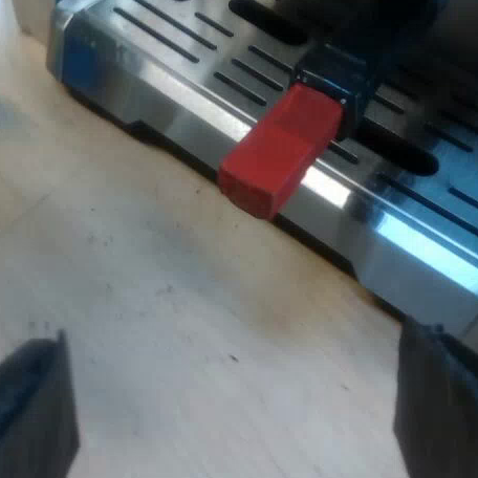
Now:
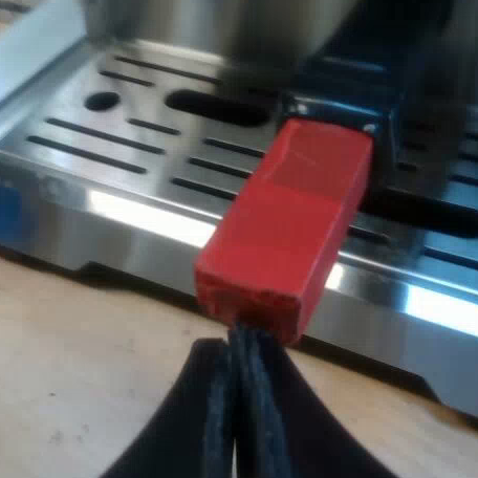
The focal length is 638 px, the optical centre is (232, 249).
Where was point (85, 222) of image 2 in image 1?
[143, 90]
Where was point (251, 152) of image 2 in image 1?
[282, 66]
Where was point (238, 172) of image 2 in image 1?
[267, 80]
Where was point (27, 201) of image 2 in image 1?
[104, 61]
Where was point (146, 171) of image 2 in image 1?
[198, 61]
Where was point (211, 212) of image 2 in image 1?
[238, 107]
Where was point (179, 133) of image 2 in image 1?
[232, 36]
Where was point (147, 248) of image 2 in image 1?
[185, 123]
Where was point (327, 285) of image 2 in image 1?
[303, 182]
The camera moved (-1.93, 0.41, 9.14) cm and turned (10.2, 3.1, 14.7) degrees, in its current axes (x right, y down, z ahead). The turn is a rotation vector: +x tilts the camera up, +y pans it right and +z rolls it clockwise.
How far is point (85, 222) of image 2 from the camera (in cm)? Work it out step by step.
Same point in image 1: (143, 90)
Lens distortion: small
With the camera's turn undone = (143, 90) rotated by (-10.2, -3.1, -14.7) degrees = (88, 236)
Shift in y = 236 - 222 = 14 px
Pixels from centre = 236 - 249 = -13 px
Depth = (focal length × move down - pixels from centre × move ahead) / shift = (638 × 0.41 - (-13) × 9.14) / 14 = (261.58 - (-118.82)) / 14 = 380.4 / 14 = 27.2 cm
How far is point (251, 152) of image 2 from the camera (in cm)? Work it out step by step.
Same point in image 1: (282, 66)
Lens distortion: small
With the camera's turn undone = (282, 66) rotated by (-10.2, -3.1, -14.7) degrees = (214, 181)
Shift in x = 214 - 251 = -37 px
Pixels from centre = 214 - 232 = -18 px
Depth = (focal length × move right - pixels from centre × move ahead) / shift = (638 × (-1.93) - (-18) × 9.14) / (-37) = (-1231.34 - (-164.52)) / (-37) = -1066.82 / (-37) = 28.8 cm
